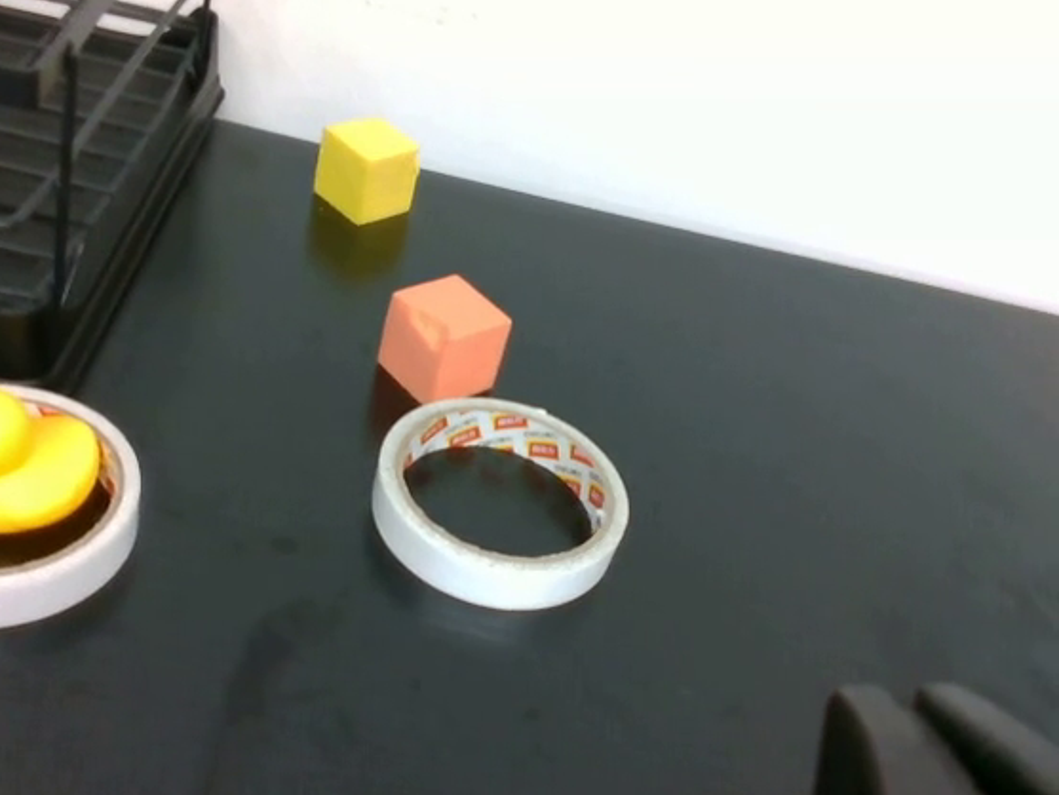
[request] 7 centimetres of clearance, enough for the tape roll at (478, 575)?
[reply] no
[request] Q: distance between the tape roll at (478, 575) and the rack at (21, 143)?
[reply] 31.3 centimetres
